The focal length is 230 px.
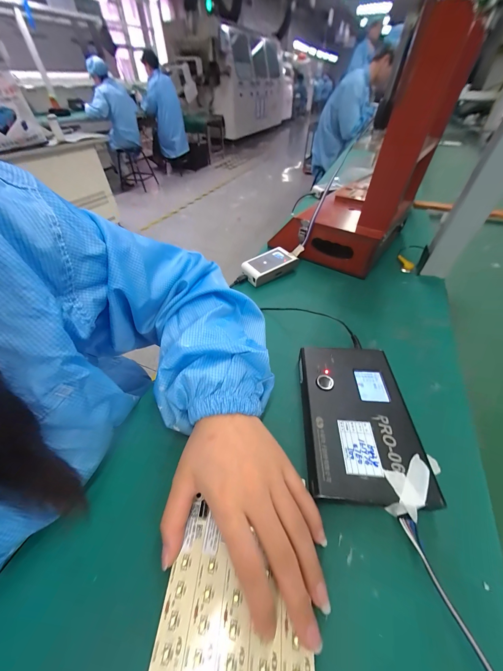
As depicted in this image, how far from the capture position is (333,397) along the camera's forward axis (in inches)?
9.55

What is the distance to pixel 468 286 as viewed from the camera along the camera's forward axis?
500 millimetres

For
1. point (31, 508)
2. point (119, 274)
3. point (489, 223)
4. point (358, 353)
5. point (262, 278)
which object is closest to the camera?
point (31, 508)

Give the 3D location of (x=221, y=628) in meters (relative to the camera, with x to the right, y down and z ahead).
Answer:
(-0.019, 0.191, 0.153)

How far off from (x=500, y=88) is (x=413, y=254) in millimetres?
2299

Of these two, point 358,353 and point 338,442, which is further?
point 358,353

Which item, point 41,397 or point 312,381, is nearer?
point 41,397

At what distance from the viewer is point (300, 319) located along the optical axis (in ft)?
1.102

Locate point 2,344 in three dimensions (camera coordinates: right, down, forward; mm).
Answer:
(-164, 6, 154)

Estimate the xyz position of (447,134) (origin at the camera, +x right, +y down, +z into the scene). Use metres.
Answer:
(1.428, -1.464, 1.708)

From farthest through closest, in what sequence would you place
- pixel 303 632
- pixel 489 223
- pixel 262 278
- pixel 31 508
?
pixel 489 223
pixel 262 278
pixel 31 508
pixel 303 632

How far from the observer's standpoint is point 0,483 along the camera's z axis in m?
0.160

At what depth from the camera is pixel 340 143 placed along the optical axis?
2010mm

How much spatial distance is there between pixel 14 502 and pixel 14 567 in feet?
0.215

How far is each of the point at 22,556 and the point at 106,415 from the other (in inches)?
4.65

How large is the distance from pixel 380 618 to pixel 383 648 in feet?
0.041

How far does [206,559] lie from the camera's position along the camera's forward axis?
0.176 metres

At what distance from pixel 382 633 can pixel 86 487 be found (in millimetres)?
242

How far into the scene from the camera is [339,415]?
0.745 feet

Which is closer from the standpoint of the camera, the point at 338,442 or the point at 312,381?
the point at 338,442

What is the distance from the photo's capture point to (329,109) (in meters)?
1.895

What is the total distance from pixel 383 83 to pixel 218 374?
2901 millimetres

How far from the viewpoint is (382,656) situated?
0.149 m
